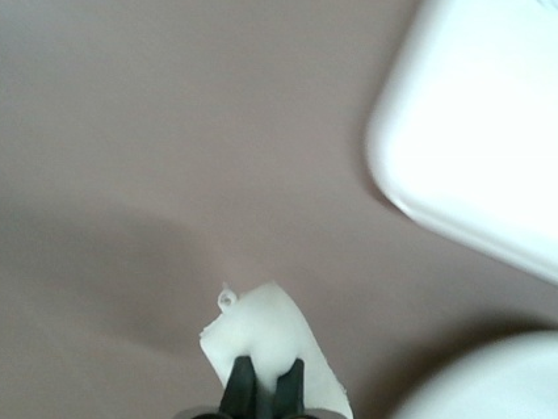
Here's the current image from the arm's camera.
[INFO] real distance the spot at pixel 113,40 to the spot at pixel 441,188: 168 millimeters
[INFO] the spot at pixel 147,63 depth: 228 millimeters
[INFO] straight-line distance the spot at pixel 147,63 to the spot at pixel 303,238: 109 millimeters
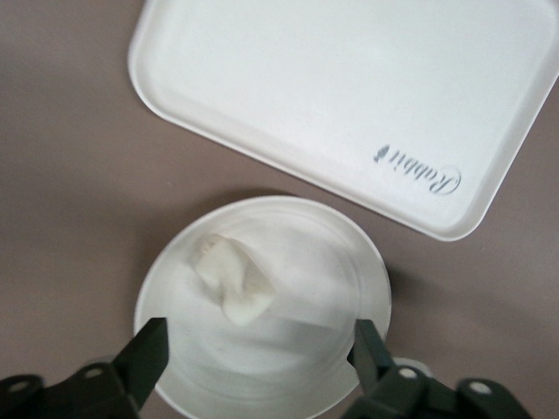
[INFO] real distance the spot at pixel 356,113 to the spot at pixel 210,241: 145 millimeters
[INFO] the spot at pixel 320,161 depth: 258 millimeters
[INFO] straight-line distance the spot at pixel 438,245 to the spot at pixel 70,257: 299 millimeters
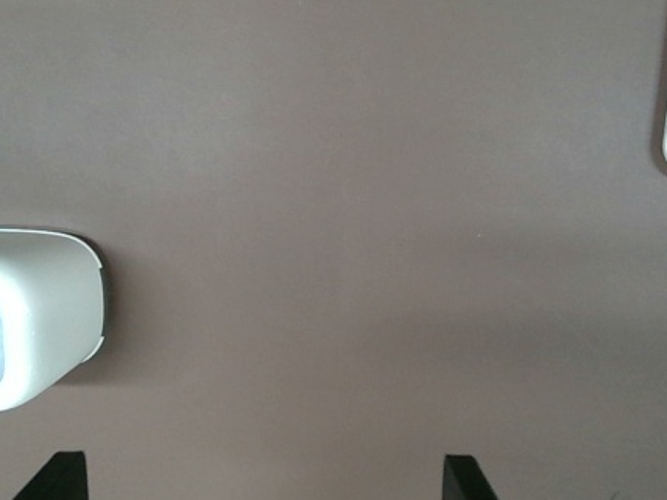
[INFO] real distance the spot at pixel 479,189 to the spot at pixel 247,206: 227 millimeters
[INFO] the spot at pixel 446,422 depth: 628 millimeters
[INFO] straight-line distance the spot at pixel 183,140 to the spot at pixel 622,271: 453 millimeters
